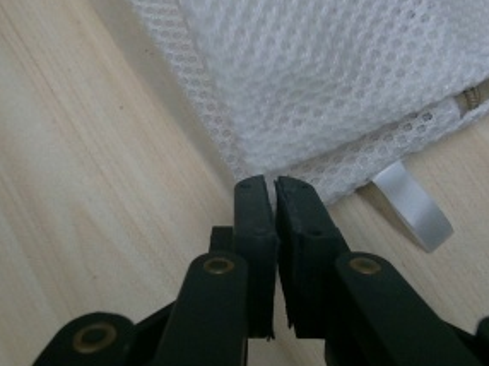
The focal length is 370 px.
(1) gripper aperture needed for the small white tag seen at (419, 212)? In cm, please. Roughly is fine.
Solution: Around 1 centimetre across.
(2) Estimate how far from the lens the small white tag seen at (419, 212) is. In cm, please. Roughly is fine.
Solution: It's roughly 12 centimetres from the lens.
